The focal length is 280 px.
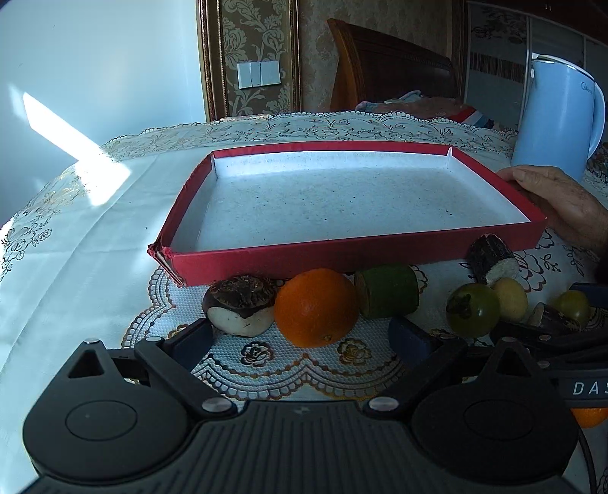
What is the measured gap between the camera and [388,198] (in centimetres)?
27.5

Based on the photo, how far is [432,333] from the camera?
0.504 ft

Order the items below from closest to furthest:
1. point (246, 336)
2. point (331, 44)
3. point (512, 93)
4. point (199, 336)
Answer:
point (199, 336) → point (246, 336) → point (331, 44) → point (512, 93)

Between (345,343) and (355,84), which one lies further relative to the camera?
(355,84)

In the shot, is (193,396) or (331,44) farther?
(331,44)

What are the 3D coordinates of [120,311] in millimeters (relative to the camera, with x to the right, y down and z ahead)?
(-125, 41, 167)

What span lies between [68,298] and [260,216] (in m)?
0.19

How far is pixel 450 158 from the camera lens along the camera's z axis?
1.104ft

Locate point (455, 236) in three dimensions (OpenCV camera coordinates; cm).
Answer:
(11.2, -1.2, 18.3)

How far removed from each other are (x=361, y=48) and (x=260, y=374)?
1385mm

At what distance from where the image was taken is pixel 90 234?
0.24 m

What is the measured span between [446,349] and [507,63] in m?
3.81

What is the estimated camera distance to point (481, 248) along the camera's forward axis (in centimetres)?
17.7

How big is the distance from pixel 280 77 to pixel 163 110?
1.441 ft

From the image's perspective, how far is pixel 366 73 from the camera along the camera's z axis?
109.1 centimetres

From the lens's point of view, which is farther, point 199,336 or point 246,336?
point 246,336

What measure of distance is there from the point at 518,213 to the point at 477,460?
28.0 cm

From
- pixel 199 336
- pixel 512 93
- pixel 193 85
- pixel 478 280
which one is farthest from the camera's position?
pixel 512 93

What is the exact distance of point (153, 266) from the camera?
0.20 meters

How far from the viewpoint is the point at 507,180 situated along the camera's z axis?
10.12 inches

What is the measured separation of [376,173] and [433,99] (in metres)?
1.52

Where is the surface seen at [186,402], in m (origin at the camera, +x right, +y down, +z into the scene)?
(-0.029, 0.038, 0.061)

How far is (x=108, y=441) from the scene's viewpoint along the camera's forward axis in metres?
0.04
